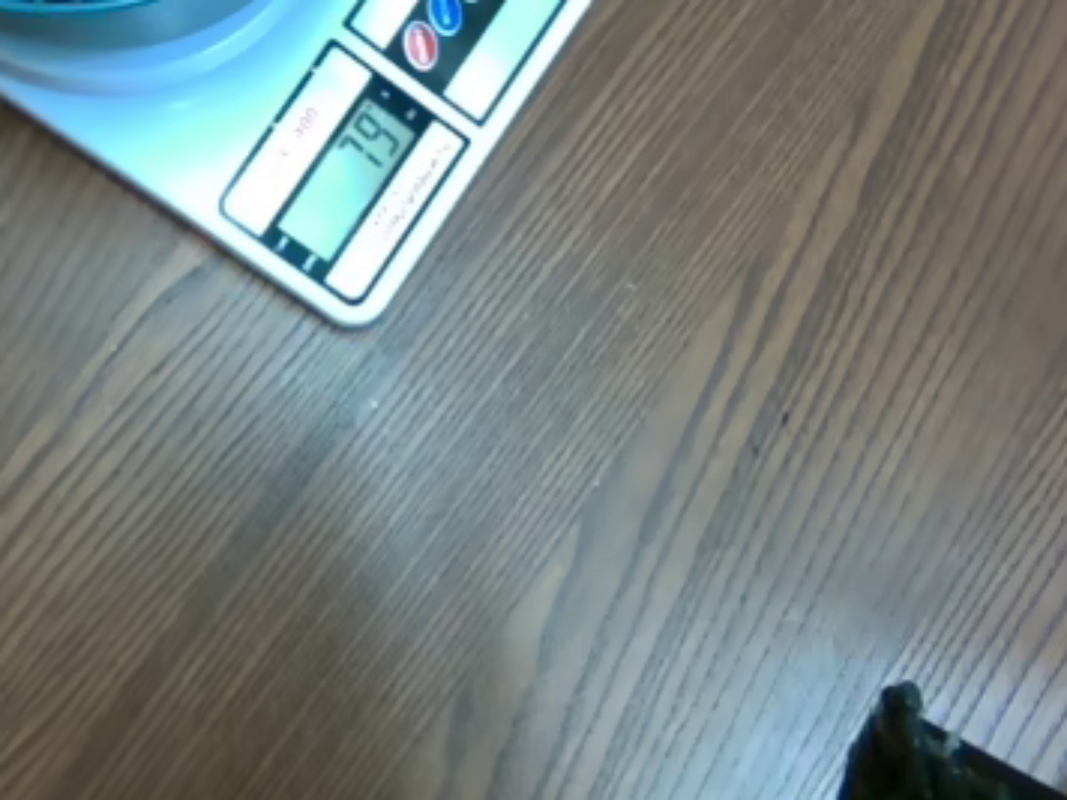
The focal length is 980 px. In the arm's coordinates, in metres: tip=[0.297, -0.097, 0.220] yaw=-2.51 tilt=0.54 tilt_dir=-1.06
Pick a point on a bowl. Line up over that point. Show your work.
Bowl: at (82, 22)
Where the gripper would land: (343, 566)
Gap right in the picture ~ -0.067 m
Gap up in the picture ~ 0.140 m
Picture right, in the arm's axes = (cos(yaw), sin(yaw)) = (cos(-2.51), sin(-2.51)) = (-0.807, -0.590)
Picture up, in the arm's axes = (-sin(yaw), cos(yaw)) = (0.590, -0.807)
Move = gap right * picture right + gap up * picture up = -0.067 * (-0.807, -0.590) + 0.140 * (0.590, -0.807) = (0.137, -0.073) m
Goal = tip + move = (0.297, -0.097) + (0.137, -0.073) = (0.434, -0.170) m
Length of the move = sqrt(0.137**2 + (-0.073)**2) = 0.155 m
Lined up before the move (within 0.02 m)? 0.155 >= 0.02, so no
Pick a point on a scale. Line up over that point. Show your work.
Scale: at (304, 124)
Where the gripper would land: (343, 566)
Gap right in the picture ~ -0.015 m
Gap up in the picture ~ 0.142 m
Picture right, in the arm's axes = (cos(yaw), sin(yaw)) = (cos(-2.51), sin(-2.51)) = (-0.807, -0.590)
Picture up, in the arm's axes = (-sin(yaw), cos(yaw)) = (0.590, -0.807)
Move = gap right * picture right + gap up * picture up = -0.015 * (-0.807, -0.590) + 0.142 * (0.590, -0.807) = (0.096, -0.106) m
Goal = tip + move = (0.297, -0.097) + (0.096, -0.106) = (0.393, -0.203) m
Length of the move = sqrt(0.096**2 + (-0.106)**2) = 0.143 m
Lined up before the move (within 0.02 m)? 0.143 >= 0.02, so no
